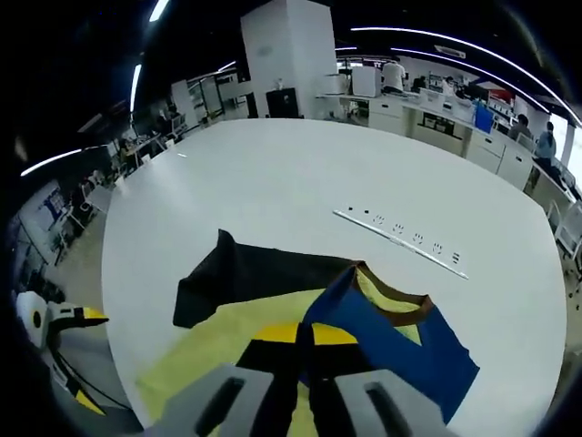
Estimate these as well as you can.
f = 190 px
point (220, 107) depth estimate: 191.7 in
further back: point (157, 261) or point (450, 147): point (450, 147)
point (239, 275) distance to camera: 11.1 in
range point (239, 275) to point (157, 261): 9.2 in
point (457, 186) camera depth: 16.0 in
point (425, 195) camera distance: 15.2 in
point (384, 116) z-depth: 65.5 in
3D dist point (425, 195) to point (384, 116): 72.1 in
